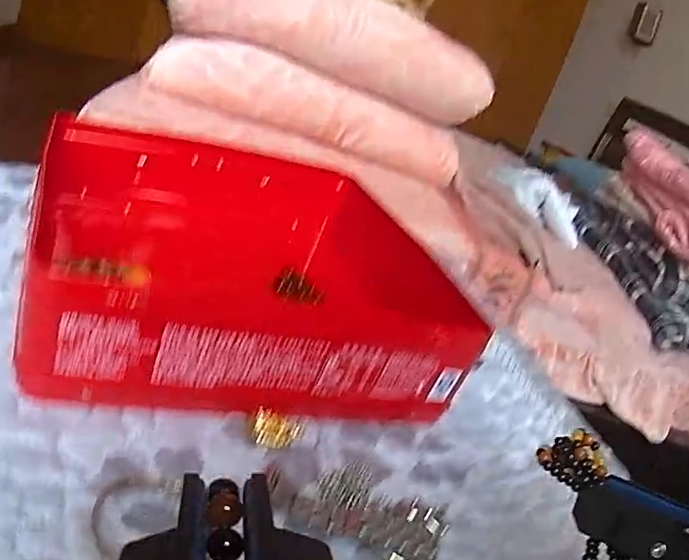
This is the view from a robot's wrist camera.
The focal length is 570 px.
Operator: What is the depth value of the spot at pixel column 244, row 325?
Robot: 23.9 cm
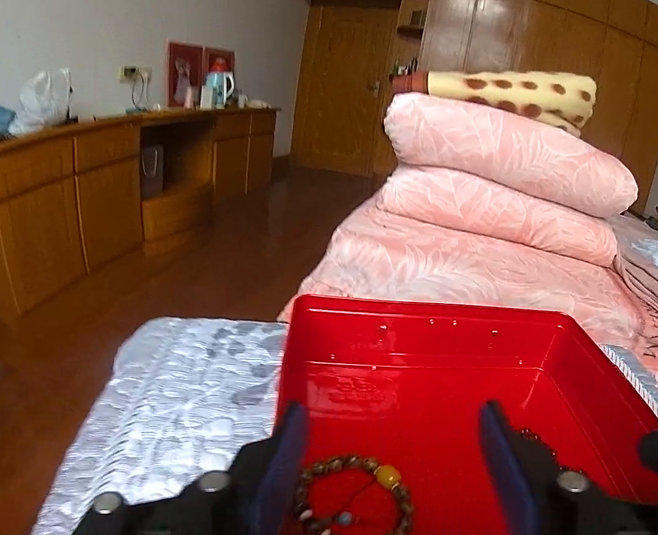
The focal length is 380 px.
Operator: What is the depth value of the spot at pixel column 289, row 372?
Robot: 23.2 cm
